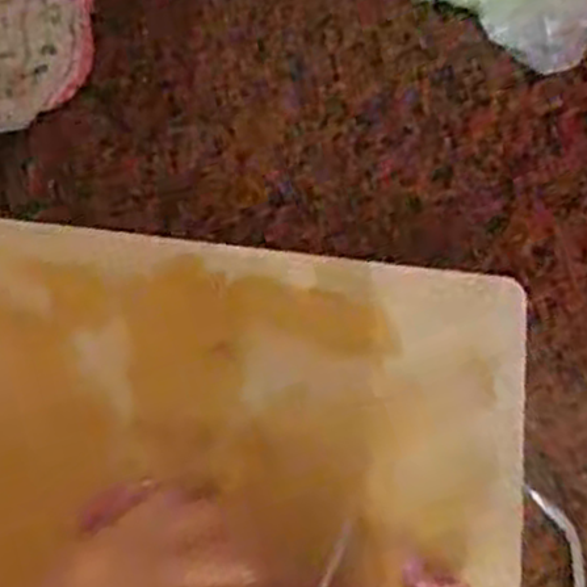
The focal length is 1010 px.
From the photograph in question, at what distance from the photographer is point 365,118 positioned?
483 mm

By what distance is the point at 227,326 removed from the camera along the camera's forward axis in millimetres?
426

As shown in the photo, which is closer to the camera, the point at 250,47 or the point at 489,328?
the point at 489,328

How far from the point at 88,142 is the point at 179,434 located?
0.488 ft

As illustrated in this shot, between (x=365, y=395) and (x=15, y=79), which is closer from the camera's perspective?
(x=365, y=395)

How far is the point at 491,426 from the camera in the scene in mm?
417

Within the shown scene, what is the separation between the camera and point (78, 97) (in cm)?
47.7

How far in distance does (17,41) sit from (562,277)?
10.87 inches

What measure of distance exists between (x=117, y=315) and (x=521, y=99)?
21.8cm

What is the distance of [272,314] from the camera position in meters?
0.429

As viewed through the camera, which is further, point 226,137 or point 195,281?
point 226,137

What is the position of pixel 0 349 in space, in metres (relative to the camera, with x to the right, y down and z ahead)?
(-0.122, 0.023, 0.418)

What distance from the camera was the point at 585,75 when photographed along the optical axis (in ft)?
1.595

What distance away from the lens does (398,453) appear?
411 millimetres

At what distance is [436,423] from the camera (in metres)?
0.416

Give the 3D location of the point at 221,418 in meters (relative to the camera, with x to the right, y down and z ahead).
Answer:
(-0.030, 0.051, 0.416)

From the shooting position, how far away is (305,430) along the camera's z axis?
0.414 m

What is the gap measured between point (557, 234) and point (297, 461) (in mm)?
163

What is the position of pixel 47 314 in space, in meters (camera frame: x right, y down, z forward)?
(-0.103, 0.009, 0.425)

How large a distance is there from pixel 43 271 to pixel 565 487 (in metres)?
0.238

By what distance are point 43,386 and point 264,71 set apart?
0.615 ft
